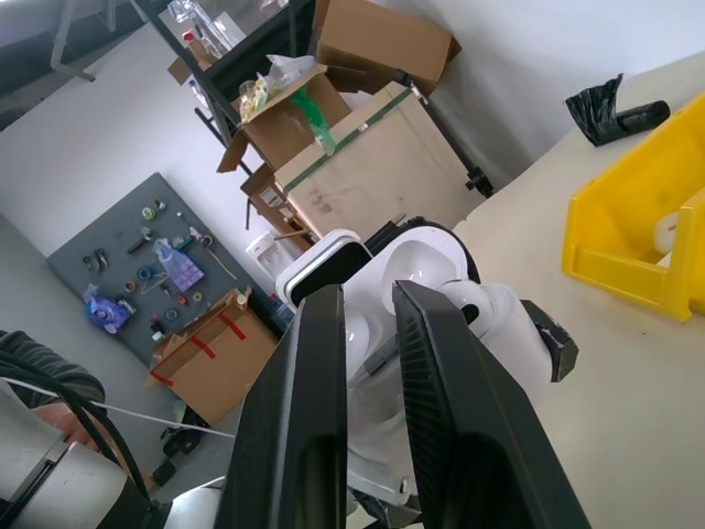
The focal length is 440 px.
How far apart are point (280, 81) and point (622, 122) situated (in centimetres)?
68.6

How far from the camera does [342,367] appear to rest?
0.07 meters

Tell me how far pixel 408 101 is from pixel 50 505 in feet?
3.15

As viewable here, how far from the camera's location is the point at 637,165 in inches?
15.56

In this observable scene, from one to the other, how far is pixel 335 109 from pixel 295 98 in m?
0.09

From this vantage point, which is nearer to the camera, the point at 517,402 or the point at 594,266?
the point at 517,402

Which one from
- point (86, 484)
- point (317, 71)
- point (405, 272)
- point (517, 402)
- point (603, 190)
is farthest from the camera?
point (317, 71)

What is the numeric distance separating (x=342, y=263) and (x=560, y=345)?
0.394ft

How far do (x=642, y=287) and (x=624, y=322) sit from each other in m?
0.05

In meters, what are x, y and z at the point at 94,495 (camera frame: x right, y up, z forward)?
(-0.164, -0.151, 0.282)

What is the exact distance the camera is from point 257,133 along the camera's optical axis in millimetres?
997

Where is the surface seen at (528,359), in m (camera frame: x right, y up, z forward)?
(0.046, -0.024, 0.108)

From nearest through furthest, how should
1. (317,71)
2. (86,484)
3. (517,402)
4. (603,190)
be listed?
1. (517,402)
2. (86,484)
3. (603,190)
4. (317,71)

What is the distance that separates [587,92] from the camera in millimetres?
690

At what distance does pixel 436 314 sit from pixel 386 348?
1.30 inches

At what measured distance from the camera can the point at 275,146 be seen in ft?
3.30

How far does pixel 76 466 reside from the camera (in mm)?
284

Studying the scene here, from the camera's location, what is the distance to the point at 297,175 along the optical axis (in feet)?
3.25

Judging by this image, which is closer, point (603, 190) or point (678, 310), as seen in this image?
point (678, 310)

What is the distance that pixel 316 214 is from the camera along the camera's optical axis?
1010 millimetres

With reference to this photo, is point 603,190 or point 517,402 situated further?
point 603,190

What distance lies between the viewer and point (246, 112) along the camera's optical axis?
100.0 cm

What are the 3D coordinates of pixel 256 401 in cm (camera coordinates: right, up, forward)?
(-1.3, -2.1, 6.6)
